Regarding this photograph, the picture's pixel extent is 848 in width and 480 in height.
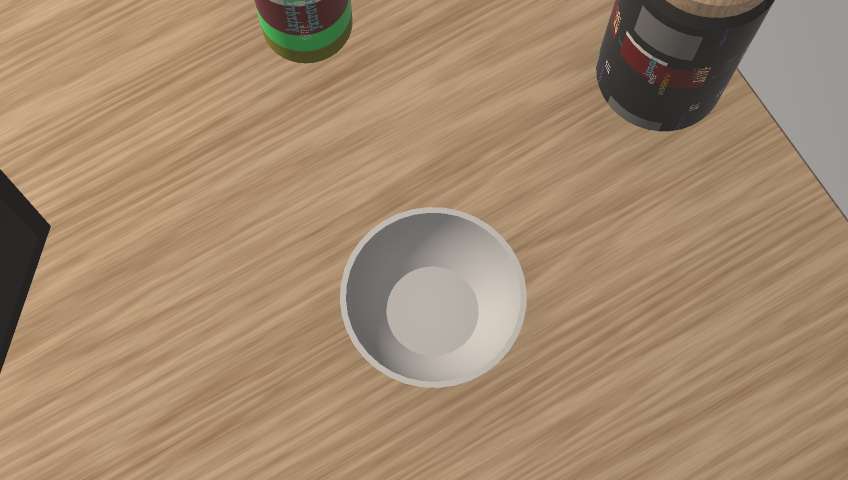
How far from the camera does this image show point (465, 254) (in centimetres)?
64.5

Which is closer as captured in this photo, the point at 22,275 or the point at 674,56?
the point at 22,275

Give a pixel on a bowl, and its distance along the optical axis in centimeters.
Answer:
(433, 297), 64.6 centimeters

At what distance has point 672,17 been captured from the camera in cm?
56.2

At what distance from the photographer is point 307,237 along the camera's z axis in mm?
660

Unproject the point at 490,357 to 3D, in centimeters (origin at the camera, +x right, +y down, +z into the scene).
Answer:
(3.3, 5.8, 61.5)

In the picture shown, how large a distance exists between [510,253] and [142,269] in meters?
0.193

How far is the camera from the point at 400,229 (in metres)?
0.635

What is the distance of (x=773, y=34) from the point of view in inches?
56.83

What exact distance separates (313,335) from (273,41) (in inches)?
6.38

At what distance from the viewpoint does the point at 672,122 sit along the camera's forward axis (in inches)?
26.04

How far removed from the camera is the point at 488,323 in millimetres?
638

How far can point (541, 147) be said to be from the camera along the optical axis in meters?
0.676

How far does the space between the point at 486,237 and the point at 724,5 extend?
165mm

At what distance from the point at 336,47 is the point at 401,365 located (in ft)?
0.599

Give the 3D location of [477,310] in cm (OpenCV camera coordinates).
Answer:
(2.7, 3.6, 64.4)

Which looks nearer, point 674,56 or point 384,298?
point 674,56
